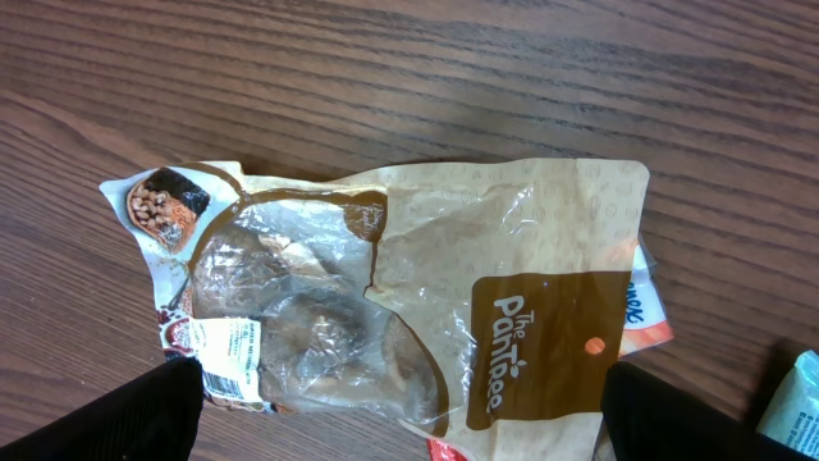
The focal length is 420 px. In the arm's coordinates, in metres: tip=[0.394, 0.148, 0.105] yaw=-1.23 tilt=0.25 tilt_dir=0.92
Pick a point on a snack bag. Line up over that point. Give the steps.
Snack bag: at (402, 292)
Spot straight below the gripper: (432, 278)
Gap right in the image ≈ -0.014 m
Gap up in the image ≈ -0.009 m
Image right, in the arm's axes = (cos(yaw), sin(yaw)) = (cos(-1.23), sin(-1.23)) = (0.334, -0.942)
Image up, in the arm's axes = (-sin(yaw), cos(yaw)) = (0.942, 0.334)
Move = gap right × image right + gap up × image up = -0.014 × (0.334, -0.942) + (-0.009) × (0.942, 0.334) = (-0.013, 0.010) m
Target = tip + move = (0.394, 0.148) + (-0.013, 0.010) = (0.381, 0.158) m
Length of the move = √((-0.013)² + 0.010²) = 0.016 m
Already lined up (within 0.02 m)? 0.016 < 0.02, so yes
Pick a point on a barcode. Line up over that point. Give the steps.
Barcode: at (220, 386)
Spot straight below the gripper: (432, 278)
Gap right in the image ≈ -0.107 m
Gap up in the image ≈ -0.068 m
Image right, in the arm's axes = (cos(yaw), sin(yaw)) = (cos(-1.23), sin(-1.23)) = (0.334, -0.942)
Image up, in the arm's axes = (-sin(yaw), cos(yaw)) = (0.942, 0.334)
Move = gap right × image right + gap up × image up = -0.107 × (0.334, -0.942) + (-0.068) × (0.942, 0.334) = (-0.100, 0.078) m
Target = tip + move = (0.394, 0.148) + (-0.100, 0.078) = (0.294, 0.226) m
Length of the move = √((-0.100)² + 0.078²) = 0.127 m
Already lined up (within 0.02 m)? 0.127 ≥ 0.02, so no
